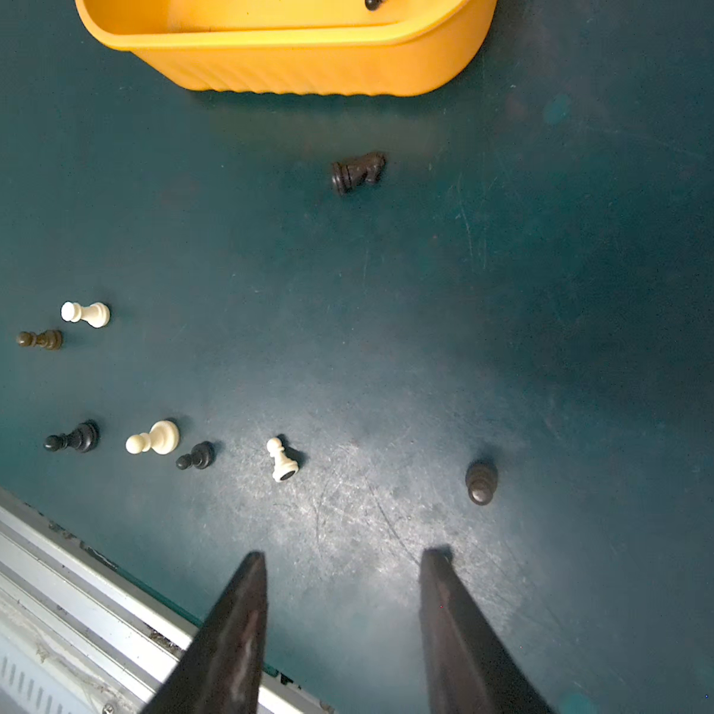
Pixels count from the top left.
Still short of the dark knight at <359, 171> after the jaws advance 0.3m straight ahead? no
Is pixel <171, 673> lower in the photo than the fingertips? Yes.
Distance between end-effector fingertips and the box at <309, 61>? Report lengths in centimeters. It's 22.0cm.
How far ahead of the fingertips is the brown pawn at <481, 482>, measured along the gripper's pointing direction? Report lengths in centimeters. 8.5cm in the pointing direction.
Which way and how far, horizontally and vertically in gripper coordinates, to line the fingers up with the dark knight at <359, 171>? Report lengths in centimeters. Move 1.6cm right and 7.1cm up.
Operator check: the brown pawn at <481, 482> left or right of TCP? From what I can see, right.
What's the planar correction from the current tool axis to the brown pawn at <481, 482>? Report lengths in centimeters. Move the gripper 7.3cm right and 5.2cm down.
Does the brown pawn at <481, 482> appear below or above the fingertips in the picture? In the picture, the brown pawn at <481, 482> is above the fingertips.
